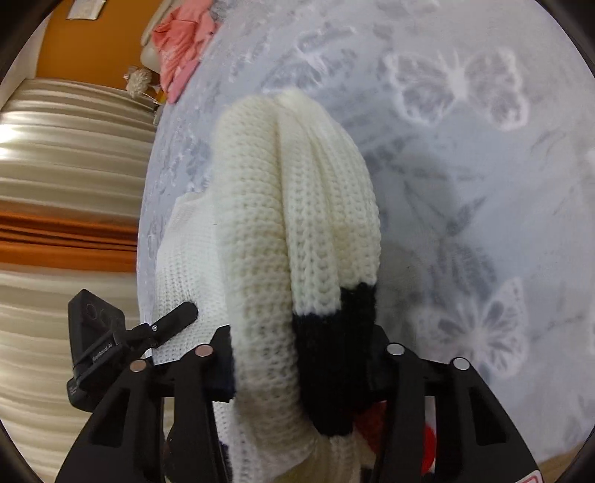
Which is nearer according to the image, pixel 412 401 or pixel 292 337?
pixel 412 401

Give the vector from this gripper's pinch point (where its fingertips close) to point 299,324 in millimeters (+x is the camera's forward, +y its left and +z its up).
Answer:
(-55, 1, 12)

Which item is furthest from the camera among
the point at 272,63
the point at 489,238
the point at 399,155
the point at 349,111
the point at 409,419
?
the point at 272,63

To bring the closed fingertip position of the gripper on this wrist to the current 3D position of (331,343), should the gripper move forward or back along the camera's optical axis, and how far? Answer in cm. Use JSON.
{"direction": "back", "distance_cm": 5.7}

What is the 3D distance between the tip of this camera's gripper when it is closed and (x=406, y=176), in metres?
0.107

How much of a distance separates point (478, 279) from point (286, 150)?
0.116 meters

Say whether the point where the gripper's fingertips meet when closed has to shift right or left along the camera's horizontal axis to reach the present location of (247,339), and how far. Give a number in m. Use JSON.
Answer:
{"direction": "left", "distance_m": 0.018}

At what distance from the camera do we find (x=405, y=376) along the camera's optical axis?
6.2 cm

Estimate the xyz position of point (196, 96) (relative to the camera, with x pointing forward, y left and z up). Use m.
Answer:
(0.522, 0.306, 0.458)

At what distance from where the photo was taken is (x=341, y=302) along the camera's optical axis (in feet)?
0.256

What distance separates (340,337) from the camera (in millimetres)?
73

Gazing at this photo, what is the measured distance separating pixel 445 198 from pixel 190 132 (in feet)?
1.788

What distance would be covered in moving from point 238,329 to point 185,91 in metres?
0.997

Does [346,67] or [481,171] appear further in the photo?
[346,67]

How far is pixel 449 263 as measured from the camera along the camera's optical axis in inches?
4.27

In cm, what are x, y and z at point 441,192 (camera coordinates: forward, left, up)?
(11.4, -8.4, 3.4)

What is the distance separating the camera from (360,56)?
0.157 meters

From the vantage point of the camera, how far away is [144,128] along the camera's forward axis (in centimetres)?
153.1

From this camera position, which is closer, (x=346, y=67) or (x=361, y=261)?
(x=361, y=261)

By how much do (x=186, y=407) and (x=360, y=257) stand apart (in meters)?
0.077

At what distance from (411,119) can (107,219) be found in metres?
1.723

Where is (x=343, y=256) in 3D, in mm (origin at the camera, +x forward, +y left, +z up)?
(82, -16, -2)

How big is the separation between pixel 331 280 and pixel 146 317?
2.336ft

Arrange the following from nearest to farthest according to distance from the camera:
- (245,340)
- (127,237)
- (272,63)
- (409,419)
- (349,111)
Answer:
(409,419), (245,340), (349,111), (272,63), (127,237)

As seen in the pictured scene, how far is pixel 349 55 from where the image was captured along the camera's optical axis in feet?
0.541

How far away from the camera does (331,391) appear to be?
6.8 centimetres

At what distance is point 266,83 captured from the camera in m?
0.256
